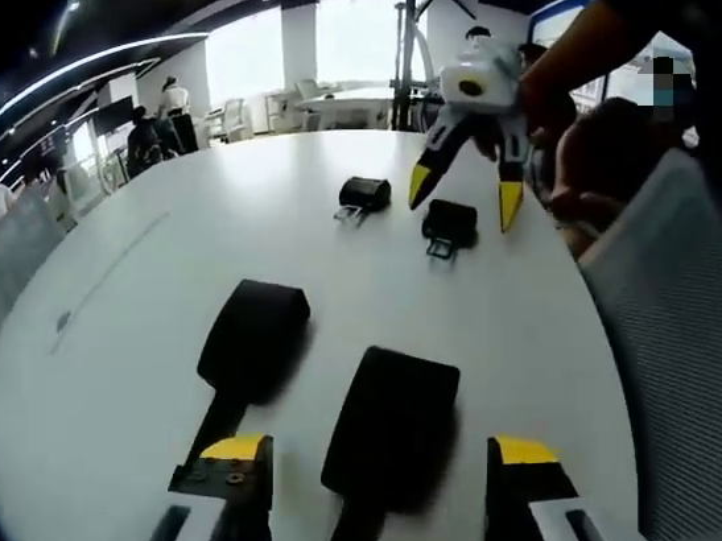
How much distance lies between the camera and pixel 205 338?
0.573 feet

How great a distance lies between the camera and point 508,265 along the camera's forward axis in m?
0.23

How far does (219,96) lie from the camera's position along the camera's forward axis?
402.0 centimetres

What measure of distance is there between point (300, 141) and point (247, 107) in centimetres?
482.3

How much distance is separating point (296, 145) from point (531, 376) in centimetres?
60.4

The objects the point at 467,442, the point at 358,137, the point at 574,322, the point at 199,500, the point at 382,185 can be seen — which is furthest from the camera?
the point at 358,137

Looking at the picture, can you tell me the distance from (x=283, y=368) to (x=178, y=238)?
23.3 centimetres

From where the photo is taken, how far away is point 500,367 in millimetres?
152

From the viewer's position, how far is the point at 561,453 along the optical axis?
0.10 m

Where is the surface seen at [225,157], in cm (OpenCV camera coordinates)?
(-32.6, -27.9, 57.9)

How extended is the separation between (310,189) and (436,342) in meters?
0.26

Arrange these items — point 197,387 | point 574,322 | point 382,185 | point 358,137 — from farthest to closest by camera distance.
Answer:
point 358,137
point 382,185
point 574,322
point 197,387

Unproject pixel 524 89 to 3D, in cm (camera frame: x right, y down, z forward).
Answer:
(16.6, -20.0, 21.3)

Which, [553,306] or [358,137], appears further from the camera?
[358,137]

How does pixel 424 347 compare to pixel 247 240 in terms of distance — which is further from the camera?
pixel 247 240

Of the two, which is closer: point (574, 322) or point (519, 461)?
point (519, 461)

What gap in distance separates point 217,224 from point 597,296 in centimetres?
41.6

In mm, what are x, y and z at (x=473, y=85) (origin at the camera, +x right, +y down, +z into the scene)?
(105, -186, 214)

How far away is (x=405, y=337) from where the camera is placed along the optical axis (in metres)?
0.17

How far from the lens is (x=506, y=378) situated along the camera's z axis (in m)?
0.15

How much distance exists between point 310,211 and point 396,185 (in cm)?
12.4

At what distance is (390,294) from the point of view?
0.20 meters

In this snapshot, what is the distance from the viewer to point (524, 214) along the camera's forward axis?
301 mm
